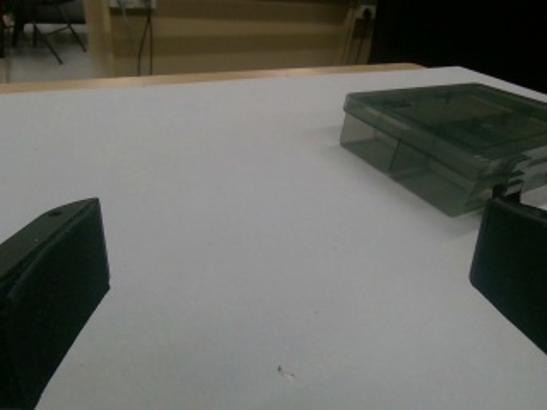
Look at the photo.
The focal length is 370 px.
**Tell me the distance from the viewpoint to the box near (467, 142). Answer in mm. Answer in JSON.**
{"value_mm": 269}

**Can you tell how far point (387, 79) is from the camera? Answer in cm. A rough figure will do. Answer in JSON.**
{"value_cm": 58}

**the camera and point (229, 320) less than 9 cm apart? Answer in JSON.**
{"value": false}

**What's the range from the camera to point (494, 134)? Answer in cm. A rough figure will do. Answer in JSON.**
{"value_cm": 31}

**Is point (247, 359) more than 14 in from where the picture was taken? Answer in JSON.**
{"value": false}

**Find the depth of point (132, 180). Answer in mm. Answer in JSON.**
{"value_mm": 255}

